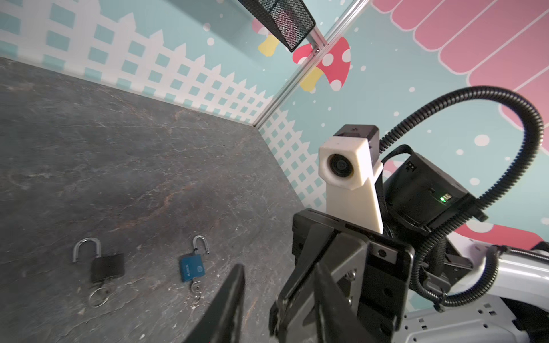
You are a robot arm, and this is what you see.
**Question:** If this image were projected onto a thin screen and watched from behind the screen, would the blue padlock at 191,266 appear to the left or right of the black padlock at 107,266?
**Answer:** left

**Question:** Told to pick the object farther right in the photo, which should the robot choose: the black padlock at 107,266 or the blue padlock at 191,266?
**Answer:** the blue padlock

